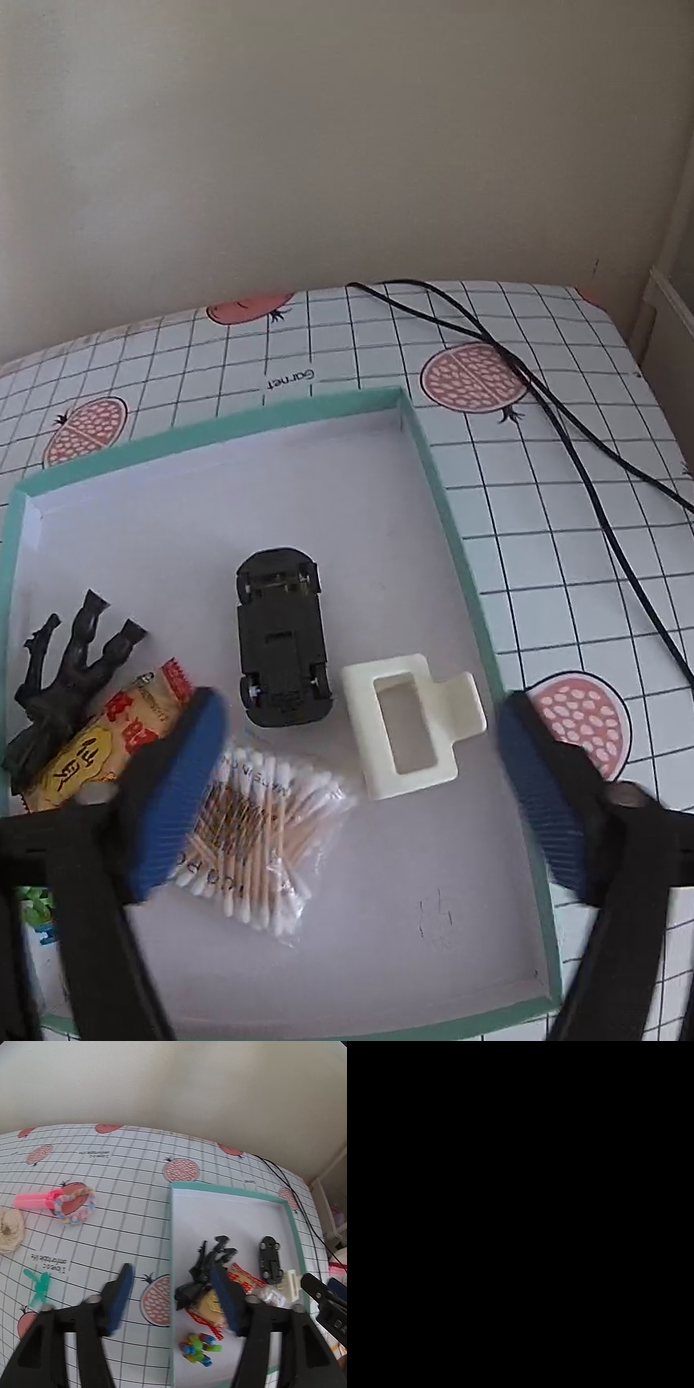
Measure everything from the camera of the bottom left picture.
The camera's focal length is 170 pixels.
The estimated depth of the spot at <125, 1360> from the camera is 14 cm.
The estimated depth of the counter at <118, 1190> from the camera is 25 cm.
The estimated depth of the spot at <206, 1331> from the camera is 17 cm.
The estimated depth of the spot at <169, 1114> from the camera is 36 cm.
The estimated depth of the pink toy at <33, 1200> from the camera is 19 cm.
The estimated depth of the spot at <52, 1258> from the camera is 18 cm.
